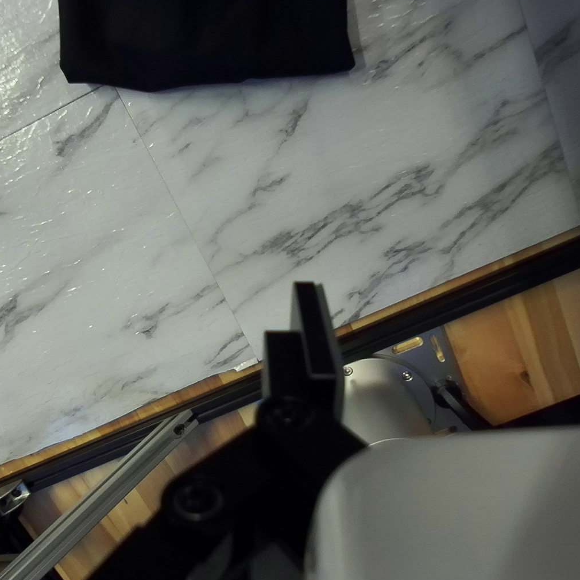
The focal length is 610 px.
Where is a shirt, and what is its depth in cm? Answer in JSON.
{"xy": [207, 30], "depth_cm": 44.5}
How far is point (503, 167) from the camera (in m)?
0.50
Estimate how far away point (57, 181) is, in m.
0.51
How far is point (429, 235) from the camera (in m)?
0.52
